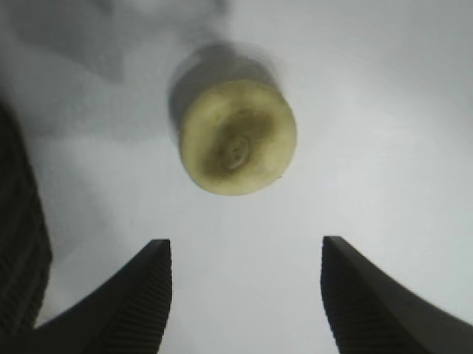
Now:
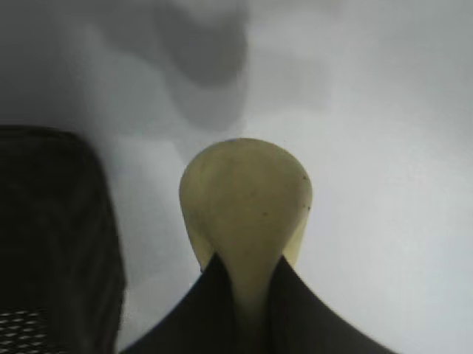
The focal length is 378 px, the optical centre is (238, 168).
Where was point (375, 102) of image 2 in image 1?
[302, 40]
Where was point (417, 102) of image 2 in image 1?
[342, 37]
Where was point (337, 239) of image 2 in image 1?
[277, 186]
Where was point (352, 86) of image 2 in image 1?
[278, 23]
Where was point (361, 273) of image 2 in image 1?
[303, 218]
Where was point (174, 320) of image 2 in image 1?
on the gripper
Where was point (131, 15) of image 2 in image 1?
out of view
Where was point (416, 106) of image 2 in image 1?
[342, 42]
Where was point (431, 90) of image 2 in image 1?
[355, 24]
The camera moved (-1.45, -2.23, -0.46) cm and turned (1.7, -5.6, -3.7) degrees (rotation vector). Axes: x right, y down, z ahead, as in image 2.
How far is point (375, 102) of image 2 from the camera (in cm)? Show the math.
In image 1: (302, 40)
Lens distortion: small
With the camera's turn undone = (302, 40) rotated by (-1.7, 5.6, 3.7) degrees = (348, 55)
Parallax in y = 55 − 102 = -47 px
Pixels from centre = 55 − 168 = -113 px
Depth = (focal length × move down − pixels from centre × move ahead) / parallax = (378 × (-2.23) − (-113) × (-0.46)) / (-47) = (-842.94 − 51.98) / (-47) = -894.92 / (-47) = 19.0 cm
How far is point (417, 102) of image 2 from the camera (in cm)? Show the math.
In image 1: (342, 37)
Lens distortion: small
With the camera's turn undone = (342, 37) rotated by (-1.7, 5.6, 3.7) degrees = (390, 54)
Parallax in y = 54 − 102 = -48 px
Pixels from centre = 54 − 168 = -114 px
Depth = (focal length × move down − pixels from centre × move ahead) / parallax = (378 × (-2.23) − (-114) × (-0.46)) / (-48) = (-842.94 − 52.44) / (-48) = -895.38 / (-48) = 18.7 cm
